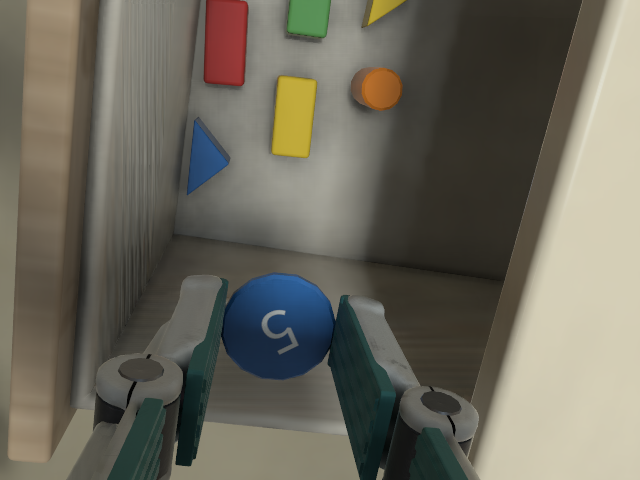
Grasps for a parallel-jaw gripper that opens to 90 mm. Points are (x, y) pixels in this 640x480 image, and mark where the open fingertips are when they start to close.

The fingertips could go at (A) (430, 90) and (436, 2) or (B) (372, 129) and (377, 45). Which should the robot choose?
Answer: B

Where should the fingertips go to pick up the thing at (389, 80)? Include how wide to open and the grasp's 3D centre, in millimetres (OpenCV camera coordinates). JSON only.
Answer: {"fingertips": [[366, 121], [383, 53]], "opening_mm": 51, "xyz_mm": [42, -115, 452]}

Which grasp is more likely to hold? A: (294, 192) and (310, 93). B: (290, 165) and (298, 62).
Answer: B

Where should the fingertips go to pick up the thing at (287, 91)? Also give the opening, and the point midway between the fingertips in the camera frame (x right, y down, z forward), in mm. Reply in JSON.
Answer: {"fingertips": [[259, 111], [325, 119]], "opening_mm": 53, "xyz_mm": [-22, -99, 475]}

